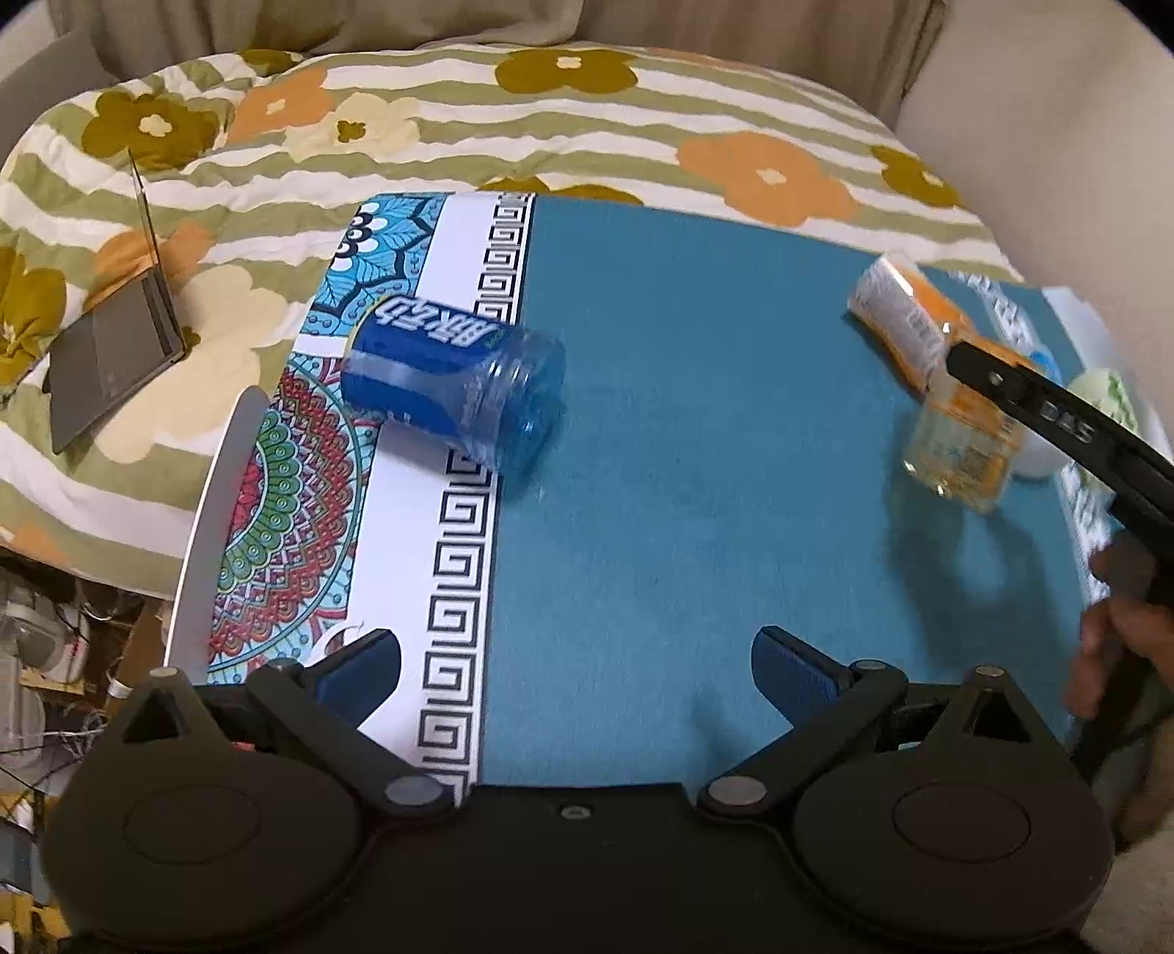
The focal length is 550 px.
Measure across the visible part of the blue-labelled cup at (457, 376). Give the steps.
Actual size ≈ 5.5 cm
Endpoints: (428, 433), (488, 317)
Size in pixels = √((488 − 428)² + (433 − 317)²) = 131 px
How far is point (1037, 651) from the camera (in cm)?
23.7
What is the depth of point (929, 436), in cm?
21.3
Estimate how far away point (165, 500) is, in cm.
47.2
